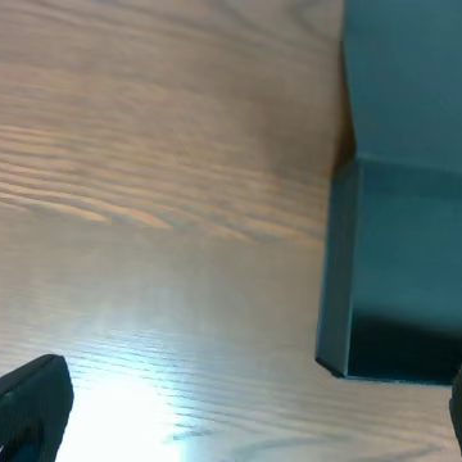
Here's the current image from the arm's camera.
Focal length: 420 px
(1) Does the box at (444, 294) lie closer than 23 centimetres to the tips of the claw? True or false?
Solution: False
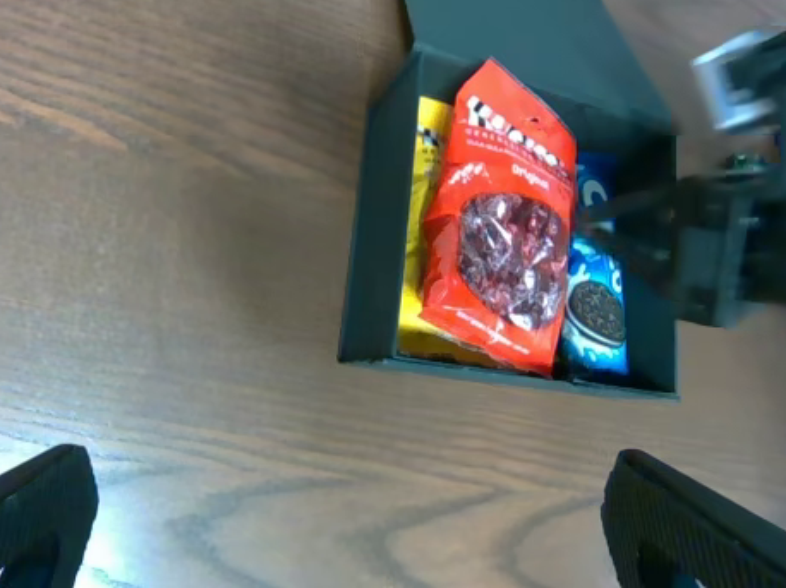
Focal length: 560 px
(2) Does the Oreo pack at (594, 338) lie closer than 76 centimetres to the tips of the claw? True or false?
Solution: True
